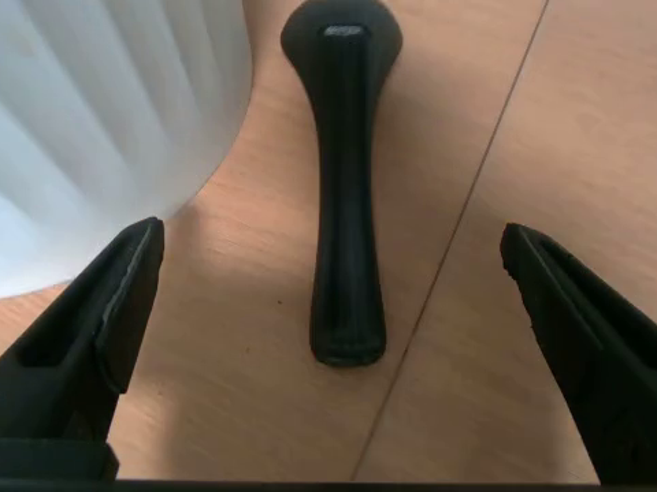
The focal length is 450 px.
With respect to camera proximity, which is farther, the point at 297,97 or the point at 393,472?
the point at 297,97

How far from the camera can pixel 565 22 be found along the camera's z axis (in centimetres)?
19.2

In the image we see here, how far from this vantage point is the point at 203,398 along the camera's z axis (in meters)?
0.12

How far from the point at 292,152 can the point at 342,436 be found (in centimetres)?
9.0

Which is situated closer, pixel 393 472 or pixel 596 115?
pixel 393 472

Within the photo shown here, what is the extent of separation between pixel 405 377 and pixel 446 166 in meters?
0.07

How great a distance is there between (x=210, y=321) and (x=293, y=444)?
0.04 meters

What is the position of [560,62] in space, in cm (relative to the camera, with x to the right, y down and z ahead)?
(9.3, -7.4, 18.5)

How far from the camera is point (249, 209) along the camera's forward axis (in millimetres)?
143

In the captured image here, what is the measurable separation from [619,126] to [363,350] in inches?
5.35

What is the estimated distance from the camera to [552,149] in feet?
0.55

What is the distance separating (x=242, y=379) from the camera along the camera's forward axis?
12.2 centimetres

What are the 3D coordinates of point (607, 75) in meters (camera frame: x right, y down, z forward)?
(0.111, -0.068, 0.185)

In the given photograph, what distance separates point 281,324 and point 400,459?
4.8 centimetres

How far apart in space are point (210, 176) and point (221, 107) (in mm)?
23

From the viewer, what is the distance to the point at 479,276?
14.3cm

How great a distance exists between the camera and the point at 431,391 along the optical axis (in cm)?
12.6

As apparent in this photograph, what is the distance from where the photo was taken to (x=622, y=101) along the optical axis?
180mm

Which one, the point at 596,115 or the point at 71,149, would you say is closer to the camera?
the point at 71,149

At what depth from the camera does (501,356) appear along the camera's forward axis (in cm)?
13.3

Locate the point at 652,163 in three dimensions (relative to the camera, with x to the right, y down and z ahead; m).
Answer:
(0.118, -0.030, 0.169)
